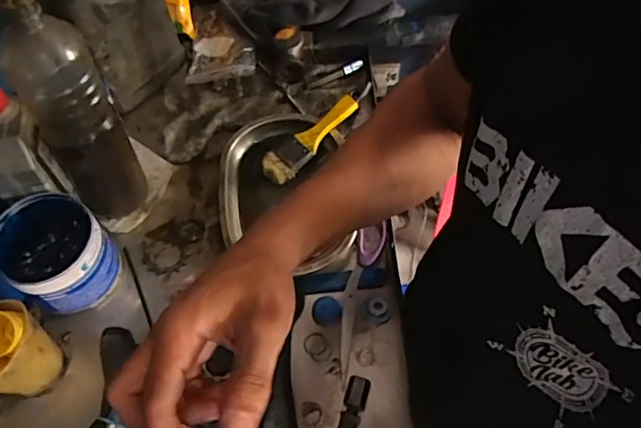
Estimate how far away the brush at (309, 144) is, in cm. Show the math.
Edge pixels: (264, 174), (359, 104)
Actual size parallel to the image plane: about 14.4 cm
Size in pixels = sqrt((359 - 264)^2 + (174 - 104)^2) = 118 px
Focal length: about 520 px
Depth = focal length * actual size / size in pixels = 520 * 14.4 / 118 = 63.5 cm
